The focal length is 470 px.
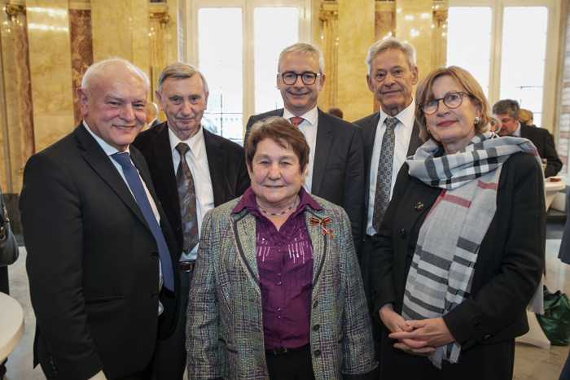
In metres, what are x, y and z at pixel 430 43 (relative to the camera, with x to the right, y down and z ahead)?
(2.44, -2.46, 7.90)

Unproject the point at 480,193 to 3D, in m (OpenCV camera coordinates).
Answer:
(0.77, 0.01, 1.87)

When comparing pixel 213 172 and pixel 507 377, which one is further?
pixel 213 172

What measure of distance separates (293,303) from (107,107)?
1101 mm

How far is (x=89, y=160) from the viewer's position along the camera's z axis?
6.02 ft

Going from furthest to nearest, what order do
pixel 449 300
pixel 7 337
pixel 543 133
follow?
pixel 543 133
pixel 449 300
pixel 7 337

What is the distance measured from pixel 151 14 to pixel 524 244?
8519 mm

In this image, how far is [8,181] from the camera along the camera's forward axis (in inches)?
341

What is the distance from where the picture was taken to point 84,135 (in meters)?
1.90

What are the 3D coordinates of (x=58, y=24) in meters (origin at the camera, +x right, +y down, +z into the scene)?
(-3.93, -2.87, 8.15)

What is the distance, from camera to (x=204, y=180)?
2.57 m

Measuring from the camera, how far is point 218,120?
31.8 ft

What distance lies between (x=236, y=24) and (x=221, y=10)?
1.29 feet

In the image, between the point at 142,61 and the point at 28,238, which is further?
the point at 142,61

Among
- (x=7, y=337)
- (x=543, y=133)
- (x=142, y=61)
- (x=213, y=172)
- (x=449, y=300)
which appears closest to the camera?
(x=7, y=337)

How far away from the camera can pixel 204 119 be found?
9.65 metres

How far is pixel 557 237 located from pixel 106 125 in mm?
7489

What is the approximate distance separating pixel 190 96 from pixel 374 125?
1163 millimetres

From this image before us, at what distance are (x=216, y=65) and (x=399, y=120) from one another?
7356 millimetres

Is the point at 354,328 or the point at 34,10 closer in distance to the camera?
the point at 354,328

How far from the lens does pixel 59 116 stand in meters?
8.30

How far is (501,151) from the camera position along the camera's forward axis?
1829 mm

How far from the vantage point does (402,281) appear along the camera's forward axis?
2.08 metres
